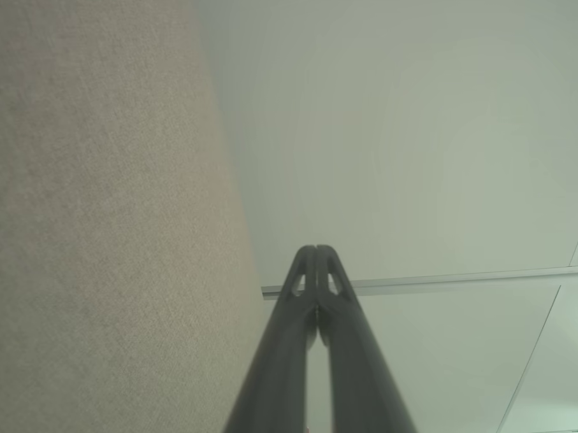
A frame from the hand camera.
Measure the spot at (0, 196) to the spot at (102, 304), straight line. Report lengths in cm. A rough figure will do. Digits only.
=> 8
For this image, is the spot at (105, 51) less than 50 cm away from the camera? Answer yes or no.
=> yes
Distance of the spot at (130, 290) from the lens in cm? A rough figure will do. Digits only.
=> 23
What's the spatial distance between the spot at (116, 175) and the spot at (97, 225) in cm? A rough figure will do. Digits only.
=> 4
